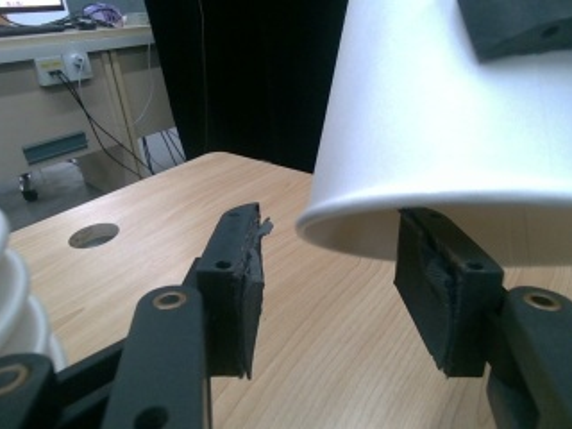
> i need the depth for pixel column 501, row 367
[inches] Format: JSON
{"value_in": 2.8}
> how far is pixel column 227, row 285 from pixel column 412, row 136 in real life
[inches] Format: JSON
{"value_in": 2.3}
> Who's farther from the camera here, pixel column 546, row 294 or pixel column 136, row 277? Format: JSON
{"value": "pixel column 136, row 277"}
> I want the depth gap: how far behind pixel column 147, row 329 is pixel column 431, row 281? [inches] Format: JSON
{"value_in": 0.9}
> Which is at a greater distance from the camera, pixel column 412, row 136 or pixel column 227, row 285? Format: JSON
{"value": "pixel column 412, row 136"}
